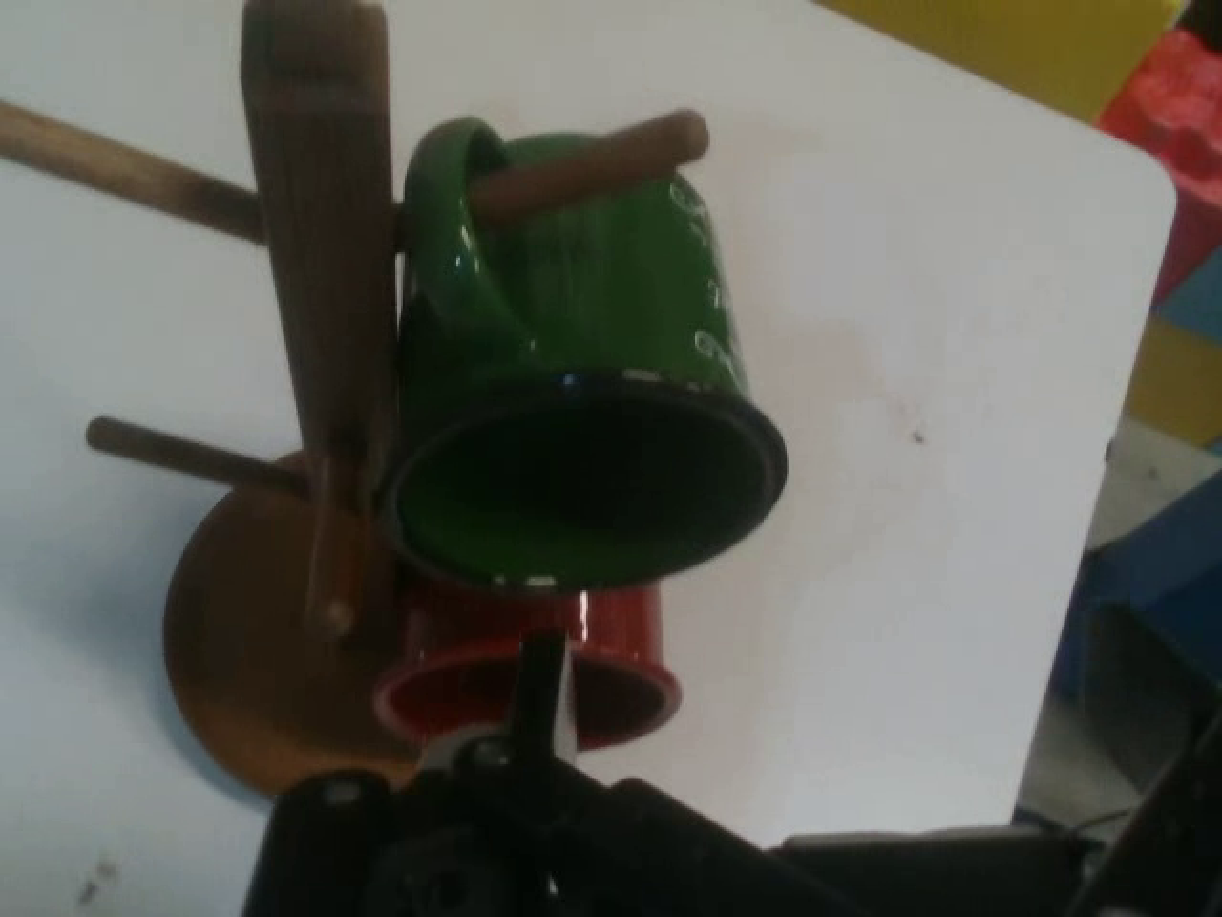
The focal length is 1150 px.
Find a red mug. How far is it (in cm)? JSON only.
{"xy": [451, 682], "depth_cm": 37.4}
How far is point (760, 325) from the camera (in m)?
0.53
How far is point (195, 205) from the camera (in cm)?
20.0
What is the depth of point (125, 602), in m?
0.43
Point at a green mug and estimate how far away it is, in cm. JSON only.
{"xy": [587, 444], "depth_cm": 28.8}
